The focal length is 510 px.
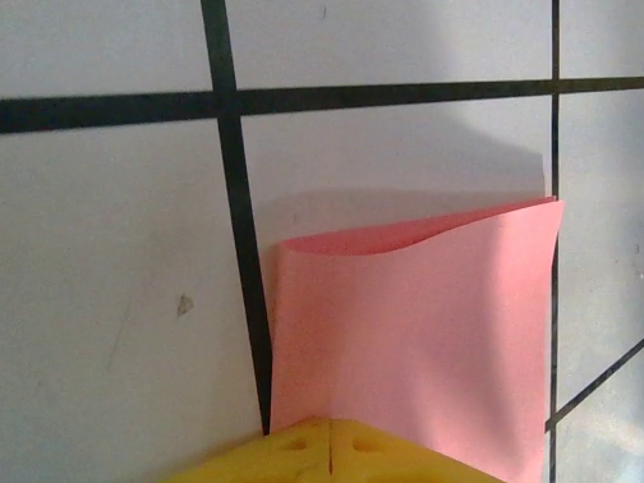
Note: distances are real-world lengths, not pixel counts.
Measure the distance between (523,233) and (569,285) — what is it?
0.125 ft

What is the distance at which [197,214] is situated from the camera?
7.4 centimetres

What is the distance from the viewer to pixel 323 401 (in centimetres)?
9.3

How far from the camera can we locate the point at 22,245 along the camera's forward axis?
0.06 metres

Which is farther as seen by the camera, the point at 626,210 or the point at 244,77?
the point at 626,210

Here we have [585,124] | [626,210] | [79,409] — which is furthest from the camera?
[626,210]

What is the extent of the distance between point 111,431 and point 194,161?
0.130 feet

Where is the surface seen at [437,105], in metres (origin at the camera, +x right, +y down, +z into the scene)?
(0.024, -0.028, 0.106)

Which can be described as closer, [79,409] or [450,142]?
[79,409]

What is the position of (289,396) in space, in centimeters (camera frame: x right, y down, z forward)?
(-0.6, 2.7, 8.7)

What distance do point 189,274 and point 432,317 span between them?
0.06 meters

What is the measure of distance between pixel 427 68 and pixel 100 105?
65 mm

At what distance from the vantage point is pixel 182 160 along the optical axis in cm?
7.2

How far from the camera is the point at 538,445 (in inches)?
5.92

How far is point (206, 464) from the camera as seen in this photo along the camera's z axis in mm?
72

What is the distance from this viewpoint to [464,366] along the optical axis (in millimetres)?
121

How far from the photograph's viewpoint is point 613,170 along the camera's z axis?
16.5 cm

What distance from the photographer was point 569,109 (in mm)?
142

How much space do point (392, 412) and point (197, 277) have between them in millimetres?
55

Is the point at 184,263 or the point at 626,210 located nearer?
the point at 184,263

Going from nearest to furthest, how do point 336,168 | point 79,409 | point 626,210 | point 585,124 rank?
point 79,409, point 336,168, point 585,124, point 626,210

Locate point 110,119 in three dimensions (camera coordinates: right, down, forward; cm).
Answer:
(-2.7, -1.6, 6.5)

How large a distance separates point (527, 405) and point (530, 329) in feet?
0.08
